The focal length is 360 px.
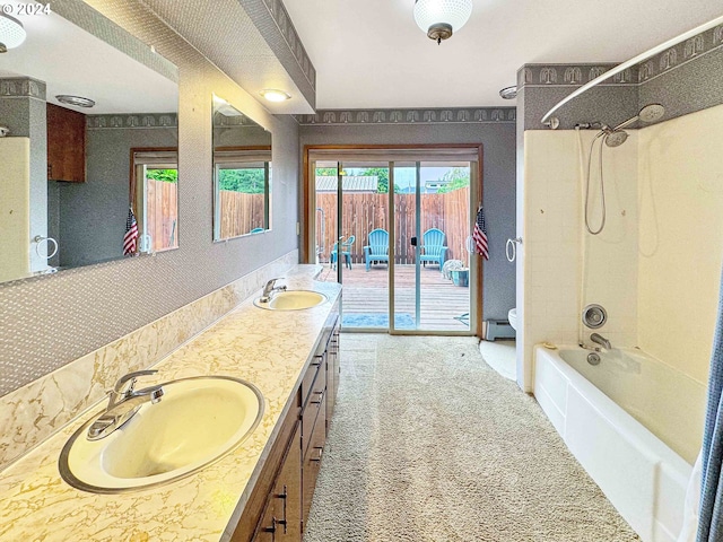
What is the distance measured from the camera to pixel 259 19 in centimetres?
157

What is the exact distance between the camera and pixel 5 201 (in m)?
0.80

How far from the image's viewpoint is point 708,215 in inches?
86.0

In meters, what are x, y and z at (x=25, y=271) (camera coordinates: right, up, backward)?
(-0.79, 0.00, -0.85)

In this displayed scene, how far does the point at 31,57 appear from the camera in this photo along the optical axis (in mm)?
858

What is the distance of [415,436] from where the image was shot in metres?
2.30

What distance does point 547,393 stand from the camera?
2.54 metres

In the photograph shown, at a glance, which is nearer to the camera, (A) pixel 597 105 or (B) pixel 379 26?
(B) pixel 379 26

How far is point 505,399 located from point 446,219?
7.24 feet

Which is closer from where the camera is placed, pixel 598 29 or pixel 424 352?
pixel 598 29

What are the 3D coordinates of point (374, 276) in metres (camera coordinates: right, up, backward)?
(0.16, -0.06, -4.52)

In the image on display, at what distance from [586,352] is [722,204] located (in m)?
1.21

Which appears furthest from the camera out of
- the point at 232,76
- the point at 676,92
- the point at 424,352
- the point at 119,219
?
the point at 424,352

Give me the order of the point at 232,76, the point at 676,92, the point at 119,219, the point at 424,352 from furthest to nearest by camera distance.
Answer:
the point at 424,352 > the point at 676,92 > the point at 232,76 > the point at 119,219

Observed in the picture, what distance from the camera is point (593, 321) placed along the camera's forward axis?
9.18 ft

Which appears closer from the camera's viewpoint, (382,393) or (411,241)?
(382,393)

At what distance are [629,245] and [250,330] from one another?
2.81 meters

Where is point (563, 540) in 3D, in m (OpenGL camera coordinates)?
(0.86, -1.15, -1.55)

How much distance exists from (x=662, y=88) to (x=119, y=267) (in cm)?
340

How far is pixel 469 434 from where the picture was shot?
2.33m

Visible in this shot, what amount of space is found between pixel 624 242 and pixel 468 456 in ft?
6.58

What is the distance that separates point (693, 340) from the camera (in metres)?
2.30

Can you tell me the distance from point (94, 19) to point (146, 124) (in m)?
0.33
